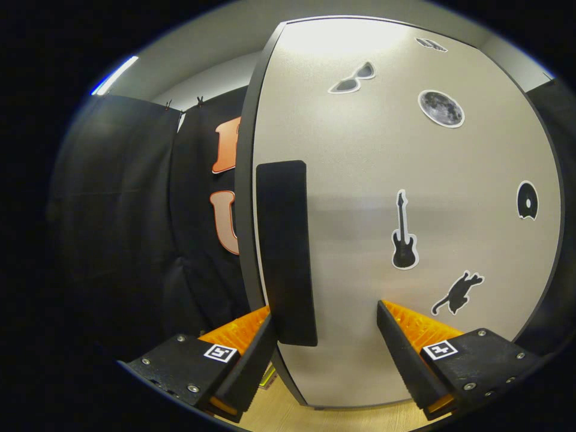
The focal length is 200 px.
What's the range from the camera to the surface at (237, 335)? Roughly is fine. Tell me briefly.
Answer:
Roughly 4 inches.
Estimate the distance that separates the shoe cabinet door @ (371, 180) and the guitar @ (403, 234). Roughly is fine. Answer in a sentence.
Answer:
I get 2 inches.
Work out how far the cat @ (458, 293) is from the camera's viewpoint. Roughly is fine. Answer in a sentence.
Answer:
The cat @ (458, 293) sits about 4 inches away.
